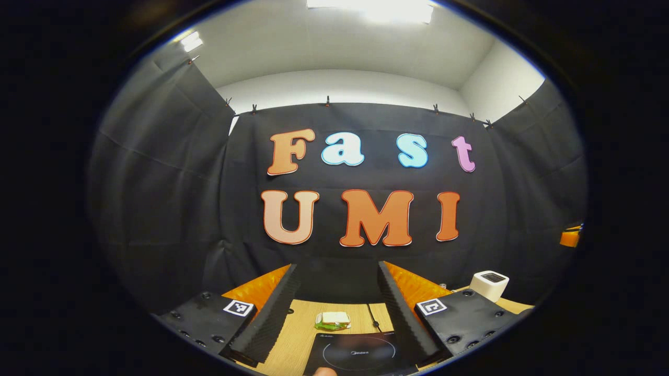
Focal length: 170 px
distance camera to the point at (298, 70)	1699 millimetres
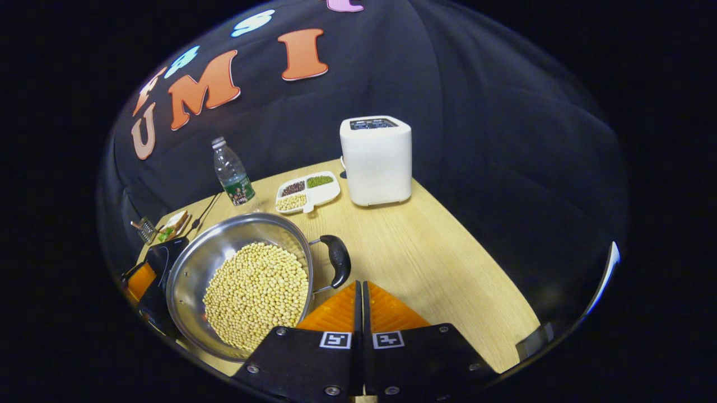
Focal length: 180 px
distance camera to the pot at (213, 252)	223 millimetres
